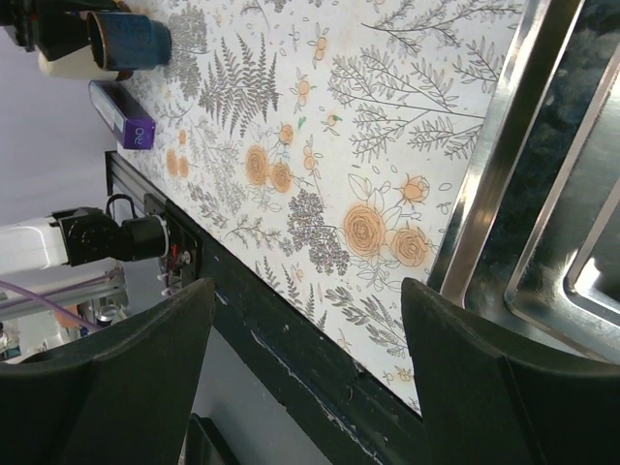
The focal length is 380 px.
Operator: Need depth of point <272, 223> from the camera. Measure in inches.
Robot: 14.7 in
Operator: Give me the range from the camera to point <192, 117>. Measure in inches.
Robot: 18.4 in
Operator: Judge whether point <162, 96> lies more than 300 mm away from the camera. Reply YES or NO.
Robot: YES
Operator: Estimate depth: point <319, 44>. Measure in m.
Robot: 0.291 m
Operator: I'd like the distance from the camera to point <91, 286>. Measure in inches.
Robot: 33.9 in
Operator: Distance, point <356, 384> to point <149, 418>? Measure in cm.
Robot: 25.7 cm
